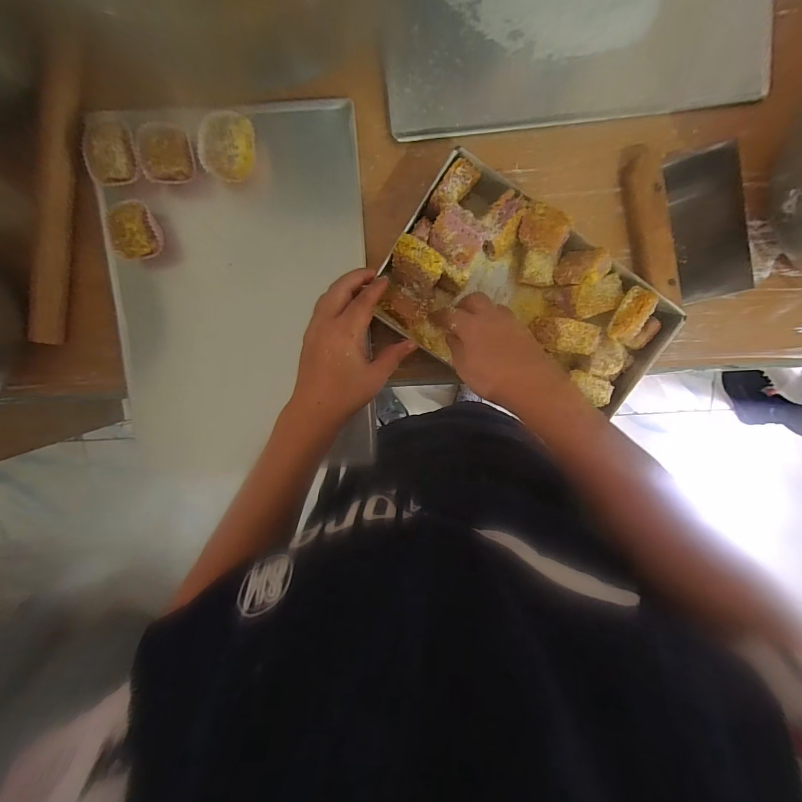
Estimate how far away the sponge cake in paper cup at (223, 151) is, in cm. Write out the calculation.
Edge pixels: (226, 110), (226, 183)
Physical span ~ 6.7 cm
Span in pixels = 183 - 110 = 73 px
Focal length ~ 370 px
Distance from the camera = focal length * physical span / span in pixels = 370 * 6.7 / 73 = 34.0 cm
